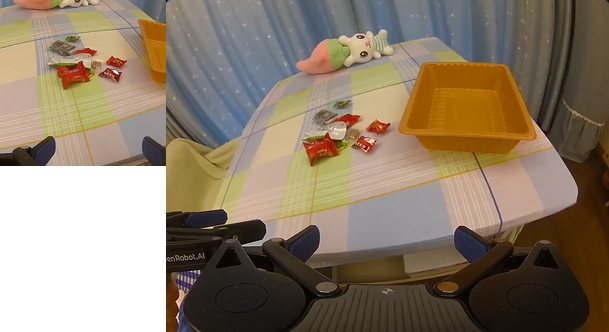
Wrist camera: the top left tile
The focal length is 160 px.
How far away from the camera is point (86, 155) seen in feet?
0.900

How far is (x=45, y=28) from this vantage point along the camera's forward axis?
1.882 ft

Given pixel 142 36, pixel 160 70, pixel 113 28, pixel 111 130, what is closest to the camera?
pixel 111 130

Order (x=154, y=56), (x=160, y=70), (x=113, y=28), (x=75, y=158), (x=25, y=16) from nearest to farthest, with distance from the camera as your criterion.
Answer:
(x=75, y=158) → (x=160, y=70) → (x=154, y=56) → (x=113, y=28) → (x=25, y=16)

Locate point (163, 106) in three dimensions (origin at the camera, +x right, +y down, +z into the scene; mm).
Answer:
(187, 52, 350)

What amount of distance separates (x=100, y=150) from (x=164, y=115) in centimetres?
16.8

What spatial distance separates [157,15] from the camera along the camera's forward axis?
3.439 ft

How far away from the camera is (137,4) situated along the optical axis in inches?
42.22

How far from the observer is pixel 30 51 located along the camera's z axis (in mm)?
480

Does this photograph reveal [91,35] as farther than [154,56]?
Yes

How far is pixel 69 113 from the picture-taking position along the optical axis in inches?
13.20

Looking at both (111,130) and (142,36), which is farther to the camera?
(142,36)

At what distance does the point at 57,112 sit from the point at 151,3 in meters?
1.081

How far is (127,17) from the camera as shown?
2.173ft

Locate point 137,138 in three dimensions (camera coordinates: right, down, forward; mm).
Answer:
(107, 107, 297)

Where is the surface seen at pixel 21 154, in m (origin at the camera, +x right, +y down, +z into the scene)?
(-0.037, 0.040, 0.085)

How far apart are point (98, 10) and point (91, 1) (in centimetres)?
7.7

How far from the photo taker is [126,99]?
1.188ft

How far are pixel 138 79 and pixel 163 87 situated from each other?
0.070 m

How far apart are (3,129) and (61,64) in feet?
0.686

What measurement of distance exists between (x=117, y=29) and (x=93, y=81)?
0.942 feet

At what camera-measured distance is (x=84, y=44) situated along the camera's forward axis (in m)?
0.507

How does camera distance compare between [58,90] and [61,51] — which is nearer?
[58,90]
